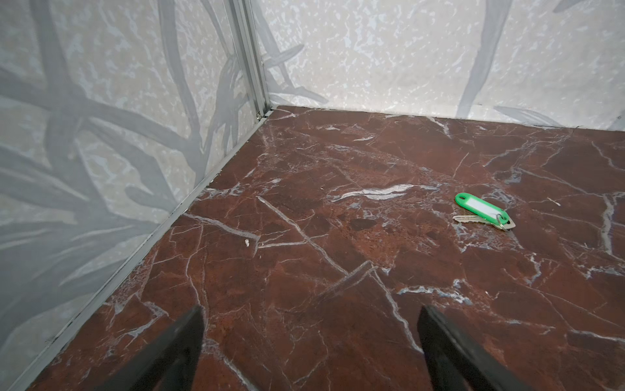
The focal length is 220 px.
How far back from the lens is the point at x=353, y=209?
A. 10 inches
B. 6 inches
A.
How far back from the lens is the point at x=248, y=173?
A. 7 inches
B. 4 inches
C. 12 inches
C.
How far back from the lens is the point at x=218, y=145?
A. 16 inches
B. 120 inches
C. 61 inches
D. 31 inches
A.
